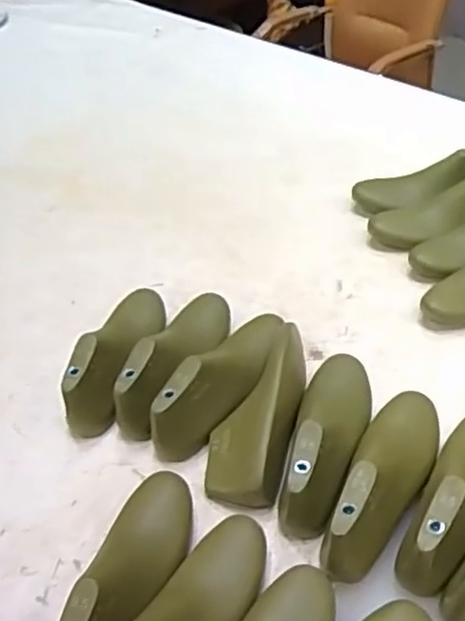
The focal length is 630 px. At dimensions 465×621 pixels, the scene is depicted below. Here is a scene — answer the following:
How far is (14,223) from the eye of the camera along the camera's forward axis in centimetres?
117.7

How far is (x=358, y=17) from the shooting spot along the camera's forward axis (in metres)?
2.356

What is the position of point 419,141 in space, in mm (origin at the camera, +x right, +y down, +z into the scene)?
(382, -334, 1352)

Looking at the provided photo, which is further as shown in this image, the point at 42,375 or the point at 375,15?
the point at 375,15

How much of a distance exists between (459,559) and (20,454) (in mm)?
536

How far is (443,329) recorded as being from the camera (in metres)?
0.899

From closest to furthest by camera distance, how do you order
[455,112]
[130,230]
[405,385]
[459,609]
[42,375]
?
1. [459,609]
2. [405,385]
3. [42,375]
4. [130,230]
5. [455,112]

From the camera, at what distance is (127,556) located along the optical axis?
61.3 cm

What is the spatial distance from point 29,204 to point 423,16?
4.933 ft

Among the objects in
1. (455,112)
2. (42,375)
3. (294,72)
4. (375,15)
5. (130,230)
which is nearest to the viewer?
(42,375)

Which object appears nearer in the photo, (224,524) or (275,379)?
(224,524)

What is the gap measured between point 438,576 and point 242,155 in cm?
100.1

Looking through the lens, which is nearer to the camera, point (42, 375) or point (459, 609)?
point (459, 609)

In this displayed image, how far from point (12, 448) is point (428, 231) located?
68.9 centimetres

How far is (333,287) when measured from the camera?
99.9 centimetres

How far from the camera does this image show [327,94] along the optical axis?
1546 millimetres

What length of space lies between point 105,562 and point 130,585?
0.035 metres

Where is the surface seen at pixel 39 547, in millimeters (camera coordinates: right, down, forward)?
(-216, 264, 684)

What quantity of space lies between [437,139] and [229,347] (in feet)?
2.542

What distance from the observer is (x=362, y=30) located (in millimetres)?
2340

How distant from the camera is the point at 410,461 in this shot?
2.286 ft

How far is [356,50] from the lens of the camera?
7.733ft

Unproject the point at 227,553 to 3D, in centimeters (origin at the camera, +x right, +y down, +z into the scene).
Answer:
(-0.6, 24.8, 61.7)
